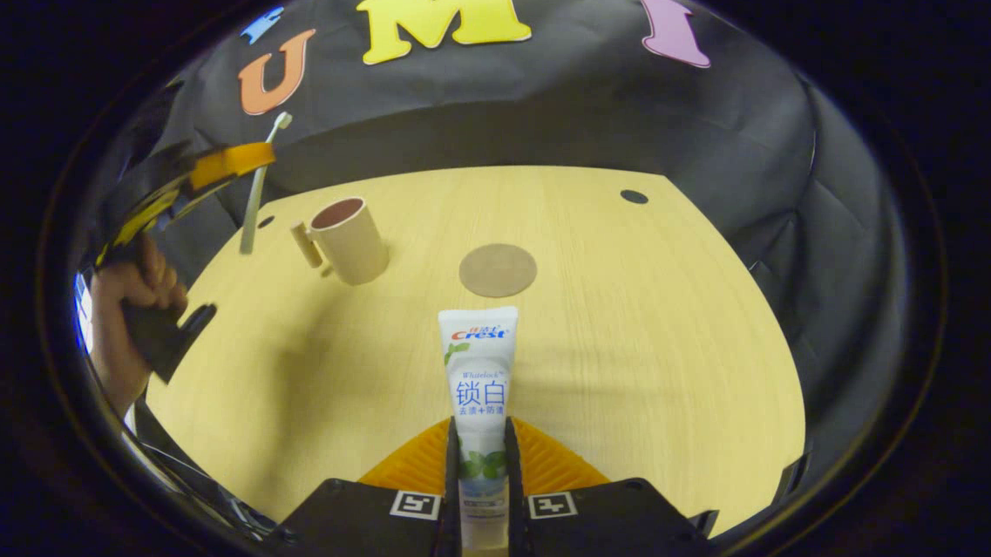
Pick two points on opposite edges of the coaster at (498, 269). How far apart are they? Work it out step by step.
Actual span ≈ 8.7 cm
Opposite edges: (458, 270), (537, 270)
Span in the image = 537 - 458 = 79 px
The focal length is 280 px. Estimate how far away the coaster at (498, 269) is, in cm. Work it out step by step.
Depth = focal length * actual span / span in the image = 280 * 8.7 / 79 = 30.8 cm
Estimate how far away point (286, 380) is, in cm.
22.5
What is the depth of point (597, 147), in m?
0.458
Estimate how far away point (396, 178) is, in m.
0.521
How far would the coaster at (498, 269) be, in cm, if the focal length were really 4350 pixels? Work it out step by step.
Depth = focal length * actual span / span in the image = 4350 * 8.7 / 79 = 479.1 cm
